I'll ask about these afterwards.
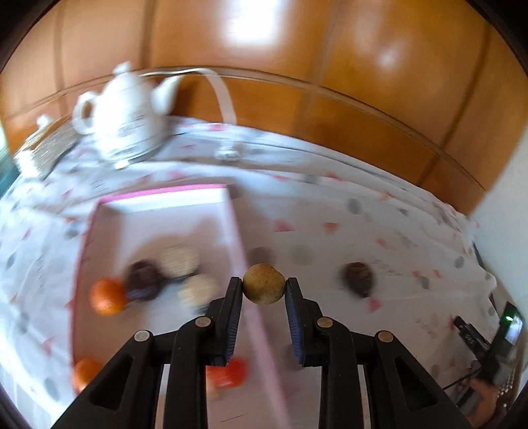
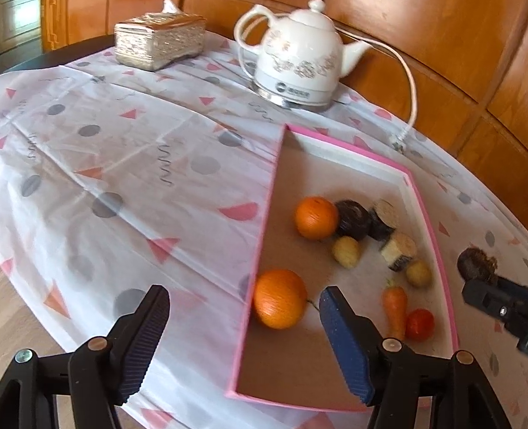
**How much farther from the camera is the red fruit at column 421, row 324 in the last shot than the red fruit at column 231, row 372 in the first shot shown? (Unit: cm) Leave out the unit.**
5.1

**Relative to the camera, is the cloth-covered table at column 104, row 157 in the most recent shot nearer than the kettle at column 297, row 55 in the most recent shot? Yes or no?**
Yes.

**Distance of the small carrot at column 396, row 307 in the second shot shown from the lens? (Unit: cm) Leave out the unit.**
19.9

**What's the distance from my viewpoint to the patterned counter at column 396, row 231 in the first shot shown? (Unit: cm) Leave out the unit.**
34.1

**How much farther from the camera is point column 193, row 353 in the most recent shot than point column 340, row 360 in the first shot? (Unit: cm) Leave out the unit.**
10.5

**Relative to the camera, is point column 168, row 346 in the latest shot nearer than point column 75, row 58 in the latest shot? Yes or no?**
Yes.

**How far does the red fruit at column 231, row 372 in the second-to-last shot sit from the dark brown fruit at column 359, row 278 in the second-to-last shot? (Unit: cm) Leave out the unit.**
18.2

